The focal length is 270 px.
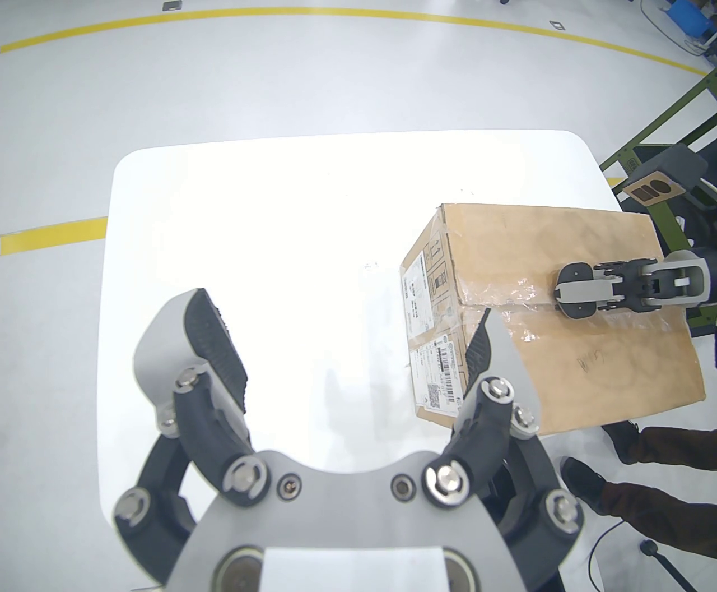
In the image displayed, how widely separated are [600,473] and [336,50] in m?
2.462

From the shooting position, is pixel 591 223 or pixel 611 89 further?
pixel 611 89

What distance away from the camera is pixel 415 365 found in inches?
15.07

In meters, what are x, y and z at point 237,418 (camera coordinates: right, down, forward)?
(-0.037, 0.040, 0.087)

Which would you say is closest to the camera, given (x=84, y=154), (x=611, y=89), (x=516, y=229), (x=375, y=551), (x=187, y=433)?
(x=375, y=551)

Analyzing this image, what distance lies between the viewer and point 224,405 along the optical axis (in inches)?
3.30

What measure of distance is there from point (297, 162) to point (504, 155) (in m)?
0.434

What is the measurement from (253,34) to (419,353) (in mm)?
2062

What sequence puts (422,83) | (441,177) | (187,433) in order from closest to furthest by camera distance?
(187,433)
(441,177)
(422,83)

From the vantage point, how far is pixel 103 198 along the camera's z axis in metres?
1.067

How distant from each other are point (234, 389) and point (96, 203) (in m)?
1.458

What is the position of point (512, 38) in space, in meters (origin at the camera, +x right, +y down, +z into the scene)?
(1.194, -1.891, 1.770)

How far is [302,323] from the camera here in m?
0.400

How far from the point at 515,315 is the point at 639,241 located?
0.228 metres

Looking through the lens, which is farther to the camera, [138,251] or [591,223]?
[138,251]

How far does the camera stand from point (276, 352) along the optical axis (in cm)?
38.3

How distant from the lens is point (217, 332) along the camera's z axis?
0.352 ft

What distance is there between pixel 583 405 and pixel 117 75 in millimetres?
2183

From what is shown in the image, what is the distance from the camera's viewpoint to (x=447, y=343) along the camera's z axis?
284mm

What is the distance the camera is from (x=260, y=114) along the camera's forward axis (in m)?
1.289

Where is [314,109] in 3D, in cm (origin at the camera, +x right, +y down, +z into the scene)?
(-17.6, -97.4, 133.8)

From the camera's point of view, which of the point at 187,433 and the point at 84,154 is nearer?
the point at 187,433

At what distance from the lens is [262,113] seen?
1.292 meters
